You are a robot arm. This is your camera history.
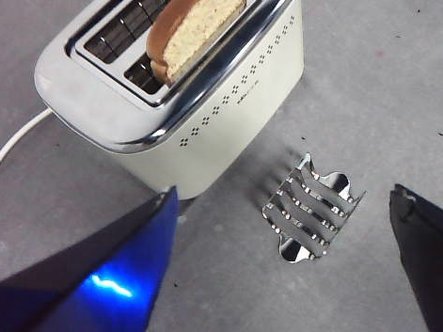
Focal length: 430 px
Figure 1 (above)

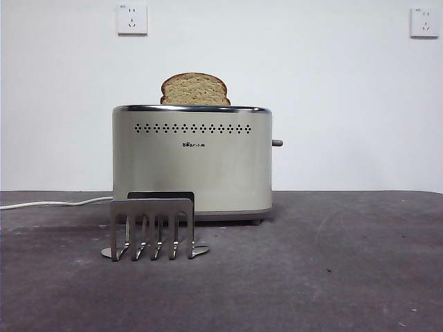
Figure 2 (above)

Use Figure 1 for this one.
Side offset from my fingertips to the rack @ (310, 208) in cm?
right: 3.0 cm

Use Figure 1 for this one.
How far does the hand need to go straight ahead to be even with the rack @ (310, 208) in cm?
30.4 cm

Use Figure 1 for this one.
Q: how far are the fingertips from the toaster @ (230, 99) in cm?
27.4 cm

